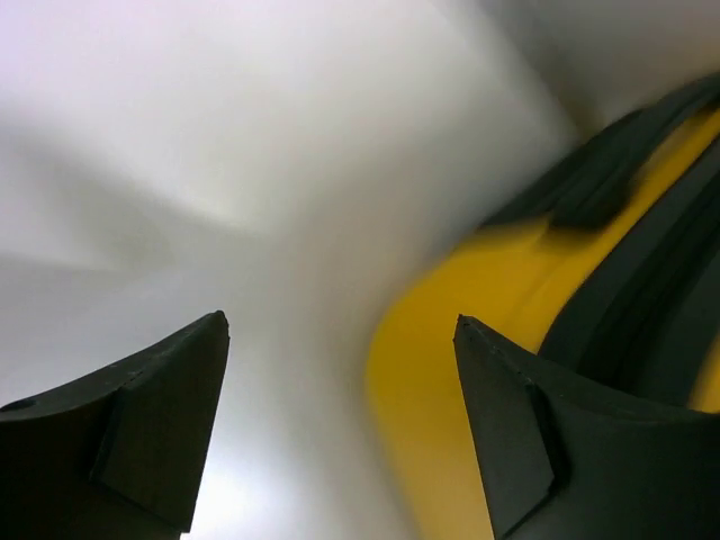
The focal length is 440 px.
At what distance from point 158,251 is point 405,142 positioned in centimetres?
13.7

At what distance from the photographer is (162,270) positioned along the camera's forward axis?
167mm

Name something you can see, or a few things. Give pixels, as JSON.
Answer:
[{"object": "luggage", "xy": [473, 293]}]

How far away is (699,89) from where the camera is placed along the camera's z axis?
0.840ft

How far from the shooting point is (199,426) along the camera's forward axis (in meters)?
0.12

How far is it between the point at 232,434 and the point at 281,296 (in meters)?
0.06

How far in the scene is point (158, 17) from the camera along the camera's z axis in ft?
0.51

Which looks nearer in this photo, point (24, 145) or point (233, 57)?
point (24, 145)

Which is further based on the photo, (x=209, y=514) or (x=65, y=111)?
(x=209, y=514)

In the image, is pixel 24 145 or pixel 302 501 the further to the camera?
pixel 302 501

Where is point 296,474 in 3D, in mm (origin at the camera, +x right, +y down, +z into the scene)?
(-34, 101, 217)

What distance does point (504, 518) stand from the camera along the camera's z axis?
4.01 inches

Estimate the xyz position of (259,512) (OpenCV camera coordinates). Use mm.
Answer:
(-50, 114, 206)

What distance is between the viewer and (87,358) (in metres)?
0.15

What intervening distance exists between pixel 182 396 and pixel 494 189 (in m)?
0.23

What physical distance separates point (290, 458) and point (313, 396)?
0.03m

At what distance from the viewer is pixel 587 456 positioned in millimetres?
65

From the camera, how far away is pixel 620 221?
0.647 ft
